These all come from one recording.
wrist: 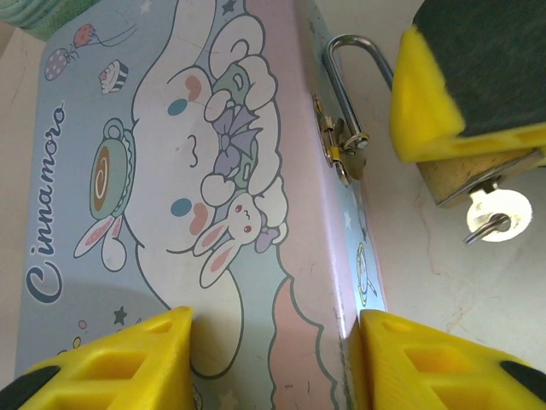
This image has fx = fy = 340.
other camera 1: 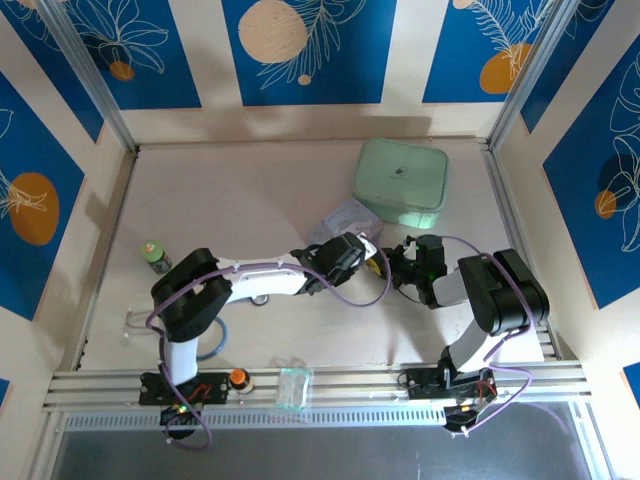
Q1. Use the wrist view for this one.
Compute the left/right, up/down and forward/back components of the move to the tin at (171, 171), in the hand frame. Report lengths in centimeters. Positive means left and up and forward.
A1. [3.4, 3.6, 3.0]

